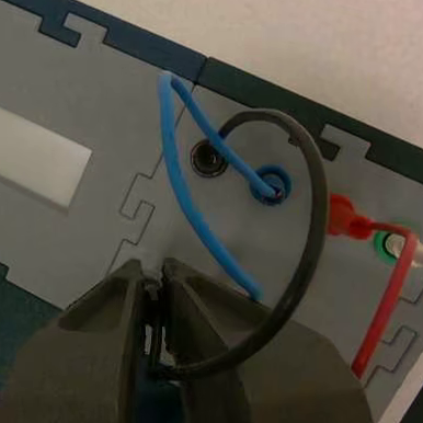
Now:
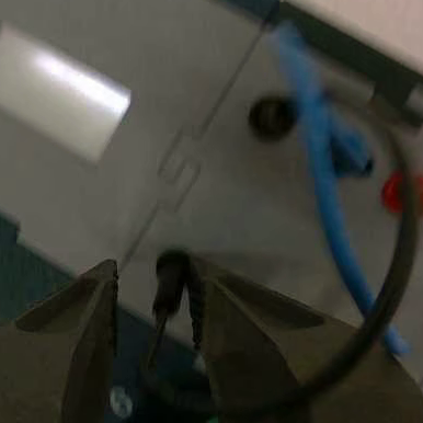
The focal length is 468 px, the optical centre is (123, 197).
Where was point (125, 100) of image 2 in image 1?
[86, 155]
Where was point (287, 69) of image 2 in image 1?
[217, 116]
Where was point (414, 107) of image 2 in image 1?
[329, 137]
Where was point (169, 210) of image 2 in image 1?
[132, 244]
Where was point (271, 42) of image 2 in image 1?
[201, 95]
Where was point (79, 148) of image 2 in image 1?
[50, 197]
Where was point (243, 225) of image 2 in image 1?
[196, 251]
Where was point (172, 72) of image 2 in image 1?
[123, 127]
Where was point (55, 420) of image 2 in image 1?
on the gripper
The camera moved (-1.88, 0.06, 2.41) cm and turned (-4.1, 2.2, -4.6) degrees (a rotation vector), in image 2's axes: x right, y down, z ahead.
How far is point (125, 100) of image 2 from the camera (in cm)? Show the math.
Match in image 1: (86, 155)
Lens distortion: small
Without the rotation = (86, 155) rotated by (4.1, -2.2, 4.6) degrees = (72, 117)
Parallax in x = 72 - 125 = -53 px
Pixels from centre = 72 - 123 = -51 px
Depth = (focal length * move right - pixels from centre * move ahead) / parallax = (468 * (-1.88) - (-51) * 2.41) / (-53) = (-879.84 - (-122.91)) / (-53) = -756.93 / (-53) = 14.3 cm
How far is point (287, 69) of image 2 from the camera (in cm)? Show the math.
Match in image 1: (217, 116)
Lens distortion: small
Without the rotation = (217, 116) rotated by (4.1, -2.2, 4.6) degrees = (207, 89)
Parallax in x = 207 - 287 = -80 px
Pixels from centre = 207 - 123 = 84 px
Depth = (focal length * move right - pixels from centre * move ahead) / parallax = (468 * (-1.88) - 84 * 2.41) / (-80) = (-879.84 - 202.44) / (-80) = -1082.28 / (-80) = 13.5 cm
